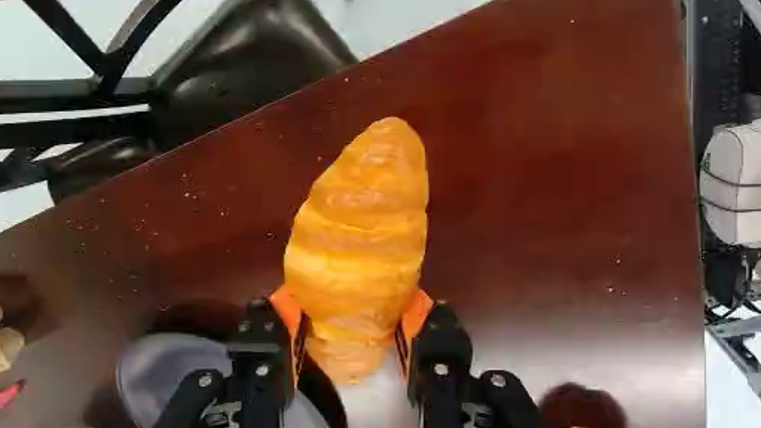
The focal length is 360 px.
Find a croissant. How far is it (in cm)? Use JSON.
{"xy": [354, 254], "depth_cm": 13.8}
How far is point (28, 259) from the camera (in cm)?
35.9
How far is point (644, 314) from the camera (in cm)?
21.6
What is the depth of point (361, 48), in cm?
86.6
